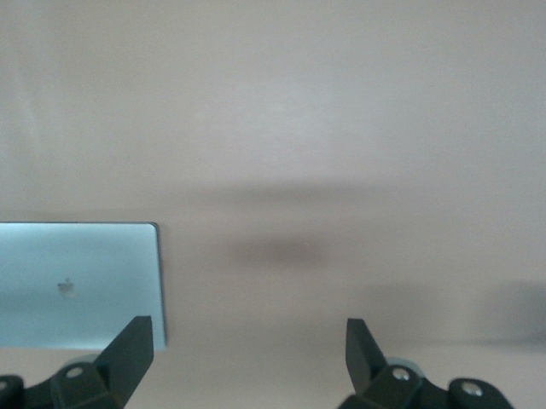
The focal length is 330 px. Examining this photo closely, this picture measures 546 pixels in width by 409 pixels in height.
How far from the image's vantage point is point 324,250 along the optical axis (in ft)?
1.653

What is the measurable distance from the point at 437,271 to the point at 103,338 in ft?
1.772

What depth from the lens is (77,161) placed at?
1.631ft

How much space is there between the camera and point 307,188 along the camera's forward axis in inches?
19.27

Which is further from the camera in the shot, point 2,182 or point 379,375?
point 2,182

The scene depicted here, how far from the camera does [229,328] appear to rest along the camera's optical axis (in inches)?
20.90

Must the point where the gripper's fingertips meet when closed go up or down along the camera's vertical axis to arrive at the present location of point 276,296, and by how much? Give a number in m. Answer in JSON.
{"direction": "down", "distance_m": 0.082}

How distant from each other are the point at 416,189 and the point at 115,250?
0.463 m

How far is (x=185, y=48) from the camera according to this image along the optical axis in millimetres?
464

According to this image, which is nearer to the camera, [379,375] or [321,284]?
[379,375]

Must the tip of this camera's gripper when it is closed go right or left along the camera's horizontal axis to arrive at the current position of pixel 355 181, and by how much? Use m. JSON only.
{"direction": "right", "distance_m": 0.128}

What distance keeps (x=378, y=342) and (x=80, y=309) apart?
0.480 m

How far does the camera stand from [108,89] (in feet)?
1.568

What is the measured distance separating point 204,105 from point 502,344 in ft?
1.934

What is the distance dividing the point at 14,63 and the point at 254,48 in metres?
0.353

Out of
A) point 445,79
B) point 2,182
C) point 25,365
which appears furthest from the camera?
point 25,365

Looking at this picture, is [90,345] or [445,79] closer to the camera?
[445,79]

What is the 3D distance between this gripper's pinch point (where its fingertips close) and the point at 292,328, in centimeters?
39.0

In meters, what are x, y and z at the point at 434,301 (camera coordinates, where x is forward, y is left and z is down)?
(0.510, -0.248, 0.148)

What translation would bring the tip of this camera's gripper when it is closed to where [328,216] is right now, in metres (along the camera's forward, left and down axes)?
(0.331, -0.091, -0.043)

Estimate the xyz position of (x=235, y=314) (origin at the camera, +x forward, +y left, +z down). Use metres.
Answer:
(0.527, 0.064, 0.174)

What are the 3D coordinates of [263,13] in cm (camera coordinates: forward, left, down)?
(45.2, 1.7, -26.6)

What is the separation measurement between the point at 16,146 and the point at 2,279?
0.215 m

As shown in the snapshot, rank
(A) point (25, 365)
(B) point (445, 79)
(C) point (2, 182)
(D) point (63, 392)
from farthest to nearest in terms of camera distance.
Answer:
1. (A) point (25, 365)
2. (C) point (2, 182)
3. (B) point (445, 79)
4. (D) point (63, 392)

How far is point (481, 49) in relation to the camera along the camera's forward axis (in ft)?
1.467

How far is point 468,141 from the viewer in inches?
18.44

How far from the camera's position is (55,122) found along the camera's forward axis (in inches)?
19.26
